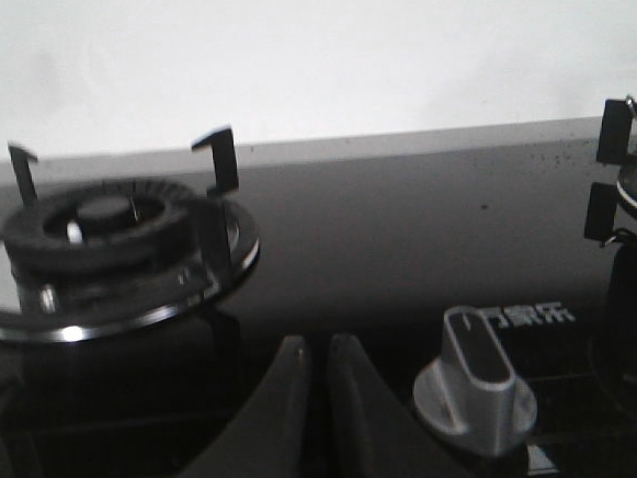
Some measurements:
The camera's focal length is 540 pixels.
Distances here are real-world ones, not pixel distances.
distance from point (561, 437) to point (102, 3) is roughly 52 cm
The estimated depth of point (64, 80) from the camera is 54 cm.
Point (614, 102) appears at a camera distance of 39 cm.
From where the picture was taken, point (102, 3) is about 51 cm away.
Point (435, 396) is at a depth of 20 cm.
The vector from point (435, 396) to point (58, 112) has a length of 50 cm.
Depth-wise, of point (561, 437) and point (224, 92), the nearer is point (561, 437).
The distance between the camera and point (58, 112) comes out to 55 cm.
